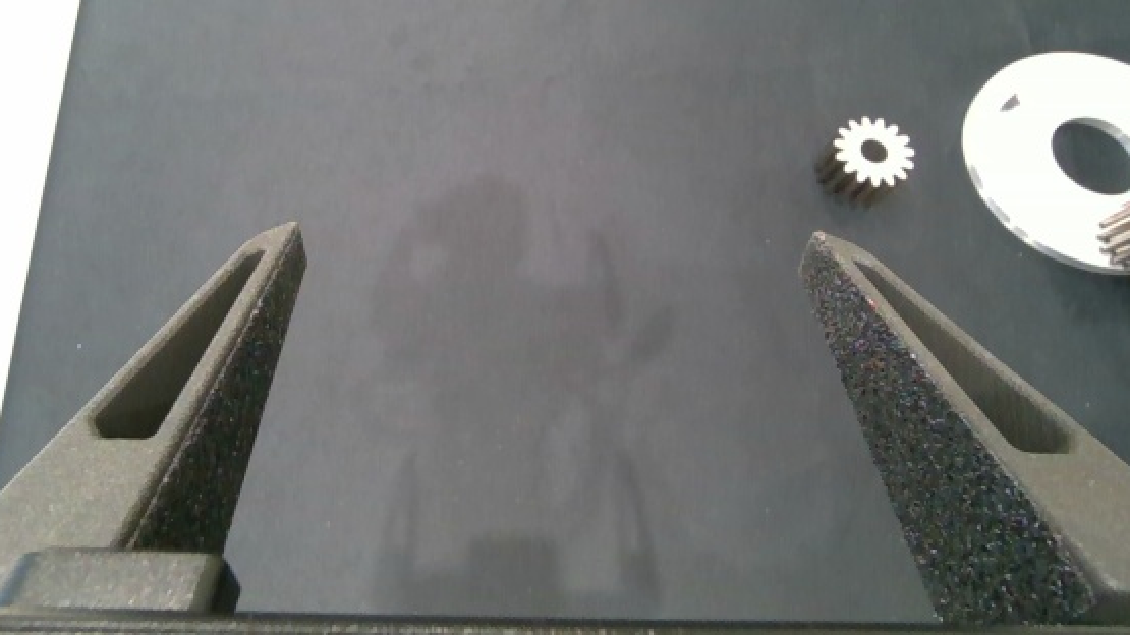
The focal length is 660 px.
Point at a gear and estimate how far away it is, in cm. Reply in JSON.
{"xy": [862, 165], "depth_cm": 35.3}
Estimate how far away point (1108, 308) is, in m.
0.353
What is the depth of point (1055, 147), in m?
0.385
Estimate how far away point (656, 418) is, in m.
0.336
